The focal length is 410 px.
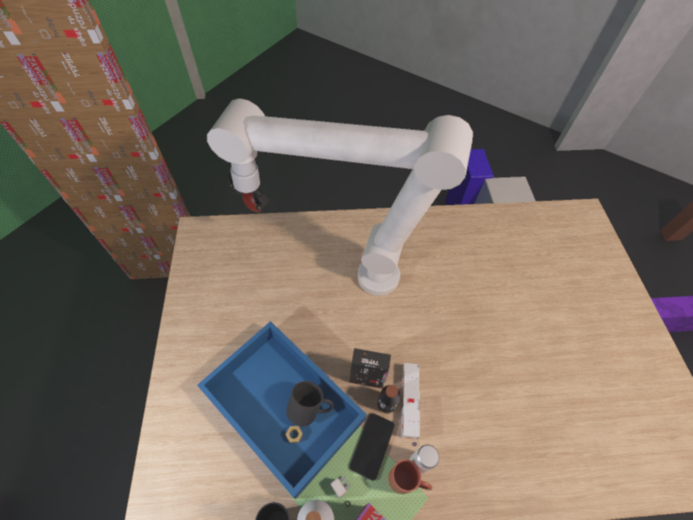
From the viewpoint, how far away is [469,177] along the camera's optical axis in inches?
88.58

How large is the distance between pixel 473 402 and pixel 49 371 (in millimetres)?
2023

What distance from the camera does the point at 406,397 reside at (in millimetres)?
1139

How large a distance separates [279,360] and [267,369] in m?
0.042

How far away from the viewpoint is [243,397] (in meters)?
1.162

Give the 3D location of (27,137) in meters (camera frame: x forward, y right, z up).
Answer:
(1.478, -1.142, 0.439)

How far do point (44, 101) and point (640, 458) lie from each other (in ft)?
6.852

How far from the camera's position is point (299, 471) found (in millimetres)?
1065

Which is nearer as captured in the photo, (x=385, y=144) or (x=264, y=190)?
(x=385, y=144)

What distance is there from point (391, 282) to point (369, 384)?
13.15 inches

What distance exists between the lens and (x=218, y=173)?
277.9 centimetres

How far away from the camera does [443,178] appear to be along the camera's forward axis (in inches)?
34.24

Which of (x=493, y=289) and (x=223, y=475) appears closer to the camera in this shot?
(x=223, y=475)

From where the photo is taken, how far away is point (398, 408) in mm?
1158

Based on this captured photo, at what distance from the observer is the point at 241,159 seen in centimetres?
101.6

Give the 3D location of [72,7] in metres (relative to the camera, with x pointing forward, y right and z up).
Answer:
(1.135, -0.753, 0.694)

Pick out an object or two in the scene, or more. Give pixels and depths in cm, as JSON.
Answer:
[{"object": "bottle", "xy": [388, 399], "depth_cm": 106.1}, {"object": "phone", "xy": [372, 446], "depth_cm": 109.5}, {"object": "charger", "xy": [340, 486], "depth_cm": 101.2}, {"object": "box", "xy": [411, 401], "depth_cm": 113.3}]

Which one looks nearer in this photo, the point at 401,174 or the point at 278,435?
the point at 278,435
